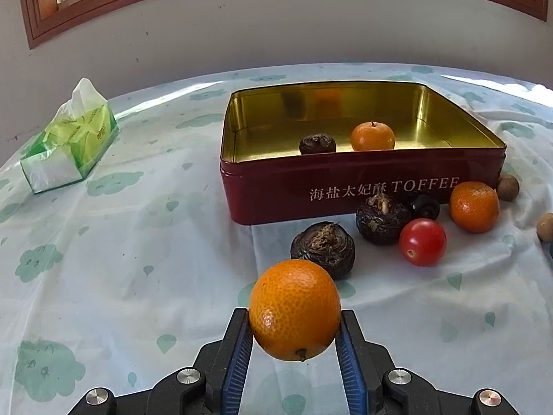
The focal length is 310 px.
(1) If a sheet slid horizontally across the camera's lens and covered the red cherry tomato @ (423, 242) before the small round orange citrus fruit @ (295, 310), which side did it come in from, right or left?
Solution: Right.
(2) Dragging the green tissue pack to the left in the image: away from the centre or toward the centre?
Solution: Away from the centre.
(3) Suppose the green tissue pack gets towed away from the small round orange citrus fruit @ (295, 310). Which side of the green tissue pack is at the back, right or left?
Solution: Right.
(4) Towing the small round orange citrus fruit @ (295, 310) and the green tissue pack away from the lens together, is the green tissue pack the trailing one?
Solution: No.
